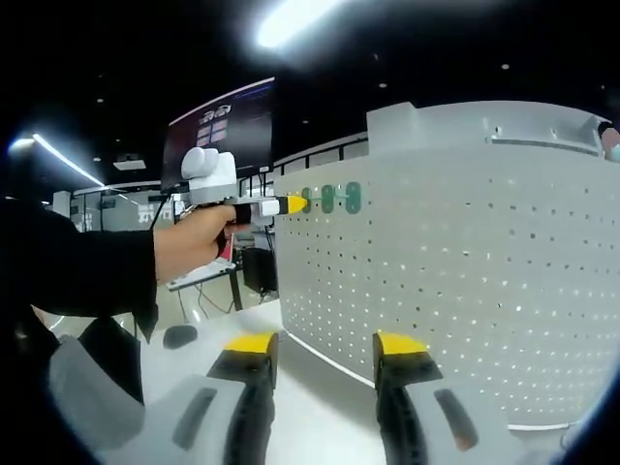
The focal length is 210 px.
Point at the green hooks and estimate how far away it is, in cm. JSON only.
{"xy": [327, 199], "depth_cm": 31.7}
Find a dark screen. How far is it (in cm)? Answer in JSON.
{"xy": [223, 131], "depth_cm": 58.8}
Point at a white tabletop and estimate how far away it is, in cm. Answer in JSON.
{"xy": [310, 387], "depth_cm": 28.9}
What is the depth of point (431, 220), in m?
0.205
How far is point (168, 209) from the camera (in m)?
4.506
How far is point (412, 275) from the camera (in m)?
0.229
